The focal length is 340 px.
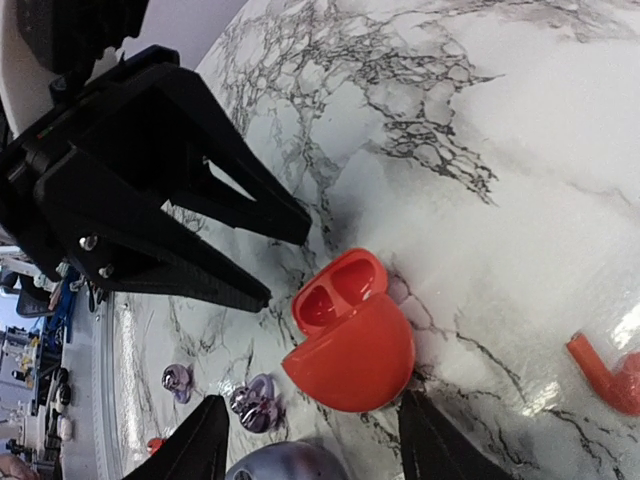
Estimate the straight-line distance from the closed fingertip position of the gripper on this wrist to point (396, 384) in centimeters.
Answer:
2.6

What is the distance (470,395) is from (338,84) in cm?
18.0

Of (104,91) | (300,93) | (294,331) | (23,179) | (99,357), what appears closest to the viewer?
(23,179)

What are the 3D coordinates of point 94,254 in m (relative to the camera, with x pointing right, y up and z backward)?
(-0.081, -0.006, -0.112)

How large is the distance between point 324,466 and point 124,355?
0.305 metres

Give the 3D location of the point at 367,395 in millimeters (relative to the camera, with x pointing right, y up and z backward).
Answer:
(17, -47, -96)

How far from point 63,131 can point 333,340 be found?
0.364 feet

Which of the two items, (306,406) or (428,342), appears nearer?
(428,342)

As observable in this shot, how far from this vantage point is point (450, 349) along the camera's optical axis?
103 mm

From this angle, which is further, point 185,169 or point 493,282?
point 185,169

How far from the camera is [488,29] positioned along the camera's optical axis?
12.8 cm

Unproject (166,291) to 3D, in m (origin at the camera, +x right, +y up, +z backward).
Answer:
(-0.054, -0.020, -0.120)

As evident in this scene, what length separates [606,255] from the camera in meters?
0.075

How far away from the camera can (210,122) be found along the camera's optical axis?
11.6 centimetres

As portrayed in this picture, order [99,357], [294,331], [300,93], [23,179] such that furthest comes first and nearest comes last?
[99,357] → [300,93] → [294,331] → [23,179]

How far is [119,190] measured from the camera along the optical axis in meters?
0.091

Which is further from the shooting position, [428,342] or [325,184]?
[325,184]

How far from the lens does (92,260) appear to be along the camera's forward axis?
112 mm

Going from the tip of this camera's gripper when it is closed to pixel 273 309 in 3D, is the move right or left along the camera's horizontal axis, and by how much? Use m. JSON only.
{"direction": "left", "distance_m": 0.020}

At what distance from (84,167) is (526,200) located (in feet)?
0.461

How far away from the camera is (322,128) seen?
193 millimetres

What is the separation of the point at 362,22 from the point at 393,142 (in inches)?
4.62

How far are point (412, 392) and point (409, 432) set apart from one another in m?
0.012

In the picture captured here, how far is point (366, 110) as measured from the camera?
6.71 inches

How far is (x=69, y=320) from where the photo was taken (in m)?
0.733

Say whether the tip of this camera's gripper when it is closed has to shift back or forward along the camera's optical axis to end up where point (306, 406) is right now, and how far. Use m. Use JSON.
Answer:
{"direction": "forward", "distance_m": 0.042}

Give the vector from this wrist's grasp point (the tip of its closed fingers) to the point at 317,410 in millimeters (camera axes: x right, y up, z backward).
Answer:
(1, -20, -37)
